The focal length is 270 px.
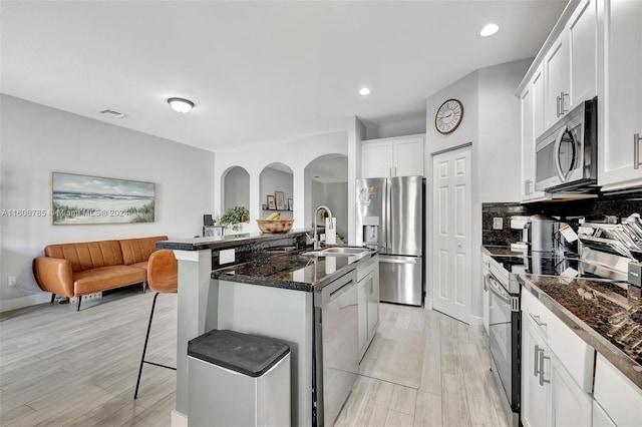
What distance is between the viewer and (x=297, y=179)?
5.24 metres

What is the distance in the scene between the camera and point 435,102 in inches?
134

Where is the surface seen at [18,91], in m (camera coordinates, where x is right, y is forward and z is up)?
(-3.79, 3.35, 1.53)

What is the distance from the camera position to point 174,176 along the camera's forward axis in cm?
552

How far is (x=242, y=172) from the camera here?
7.80 metres

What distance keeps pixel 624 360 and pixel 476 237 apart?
2507mm

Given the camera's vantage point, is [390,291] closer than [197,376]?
No

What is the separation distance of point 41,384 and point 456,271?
12.8 feet

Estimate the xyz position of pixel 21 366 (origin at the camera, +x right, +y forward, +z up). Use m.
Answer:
(-2.49, 2.22, -1.27)

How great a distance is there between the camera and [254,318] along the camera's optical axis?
4.78ft

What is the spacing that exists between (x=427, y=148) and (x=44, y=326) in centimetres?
504

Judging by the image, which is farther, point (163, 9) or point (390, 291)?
point (390, 291)

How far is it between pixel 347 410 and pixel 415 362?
2.73 ft

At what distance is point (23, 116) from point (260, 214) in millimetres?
3687

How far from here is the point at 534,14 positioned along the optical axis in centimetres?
210

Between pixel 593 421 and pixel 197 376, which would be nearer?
pixel 593 421

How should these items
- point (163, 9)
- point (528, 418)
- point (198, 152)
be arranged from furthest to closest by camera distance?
point (198, 152) > point (163, 9) > point (528, 418)

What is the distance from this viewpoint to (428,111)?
3.51 m

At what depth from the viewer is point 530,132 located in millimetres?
2271

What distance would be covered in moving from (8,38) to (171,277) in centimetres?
261

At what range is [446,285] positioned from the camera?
3283 millimetres

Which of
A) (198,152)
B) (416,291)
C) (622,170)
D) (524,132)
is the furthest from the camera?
(198,152)

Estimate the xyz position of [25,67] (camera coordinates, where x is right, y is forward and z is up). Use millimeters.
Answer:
(-3091, 2793, 1527)
